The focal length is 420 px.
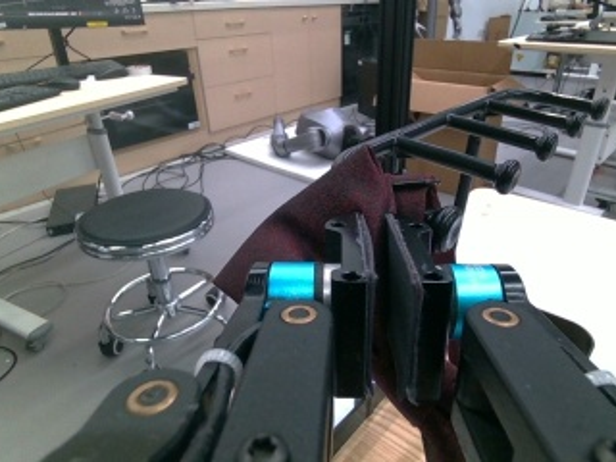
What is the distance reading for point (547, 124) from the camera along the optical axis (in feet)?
0.670

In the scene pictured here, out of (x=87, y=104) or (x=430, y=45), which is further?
(x=430, y=45)

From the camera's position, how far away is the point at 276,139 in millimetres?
2484

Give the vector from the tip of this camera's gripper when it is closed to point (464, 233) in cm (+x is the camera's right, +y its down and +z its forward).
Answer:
(16.3, -0.4, 35.4)

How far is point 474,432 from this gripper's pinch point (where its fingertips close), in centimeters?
5.2

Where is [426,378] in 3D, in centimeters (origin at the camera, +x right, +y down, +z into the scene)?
(2.4, 2.9, 8.2)

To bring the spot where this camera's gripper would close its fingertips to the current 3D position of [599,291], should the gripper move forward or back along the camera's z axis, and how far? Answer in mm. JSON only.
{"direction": "forward", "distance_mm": 256}

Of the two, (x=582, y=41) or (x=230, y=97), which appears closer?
(x=582, y=41)

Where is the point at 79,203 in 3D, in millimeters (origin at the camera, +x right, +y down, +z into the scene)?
(-1046, -129, 1982)

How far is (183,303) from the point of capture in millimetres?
1276

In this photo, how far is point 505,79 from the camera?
1785 millimetres

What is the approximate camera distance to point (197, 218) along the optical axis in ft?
3.304

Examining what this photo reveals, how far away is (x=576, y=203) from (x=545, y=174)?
1.532 feet

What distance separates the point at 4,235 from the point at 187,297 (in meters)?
1.059

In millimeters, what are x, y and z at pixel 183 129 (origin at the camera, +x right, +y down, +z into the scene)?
(-742, -609, 2560)

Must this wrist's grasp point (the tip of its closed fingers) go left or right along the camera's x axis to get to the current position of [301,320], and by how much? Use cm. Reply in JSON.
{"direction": "left", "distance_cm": 1.8}

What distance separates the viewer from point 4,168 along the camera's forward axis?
54.90 inches

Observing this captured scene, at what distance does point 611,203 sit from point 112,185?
7.024 feet

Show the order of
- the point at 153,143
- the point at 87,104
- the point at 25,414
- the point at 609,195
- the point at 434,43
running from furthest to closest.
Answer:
1. the point at 153,143
2. the point at 434,43
3. the point at 609,195
4. the point at 87,104
5. the point at 25,414

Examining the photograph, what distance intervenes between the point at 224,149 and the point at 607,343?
250.7 cm

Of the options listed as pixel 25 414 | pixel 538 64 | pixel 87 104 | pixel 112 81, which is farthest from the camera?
pixel 538 64

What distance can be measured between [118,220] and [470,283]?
104.2 cm

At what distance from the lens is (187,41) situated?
7.770 feet

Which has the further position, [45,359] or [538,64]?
[538,64]

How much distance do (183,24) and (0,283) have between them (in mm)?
1592

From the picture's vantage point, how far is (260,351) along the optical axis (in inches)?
2.44

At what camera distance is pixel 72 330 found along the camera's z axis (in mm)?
1290
